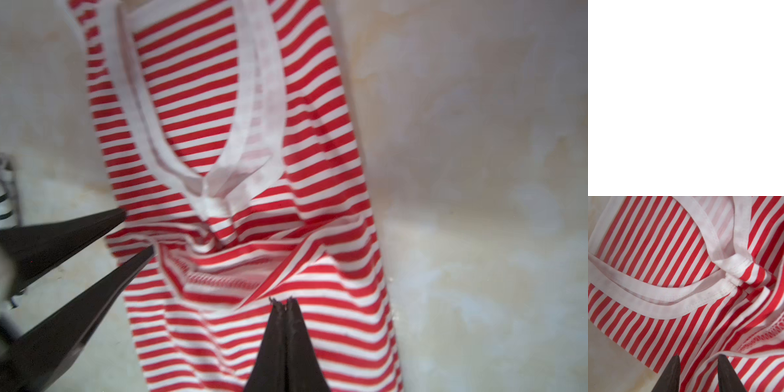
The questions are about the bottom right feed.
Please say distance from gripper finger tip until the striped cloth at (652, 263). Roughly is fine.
approx. 4 in
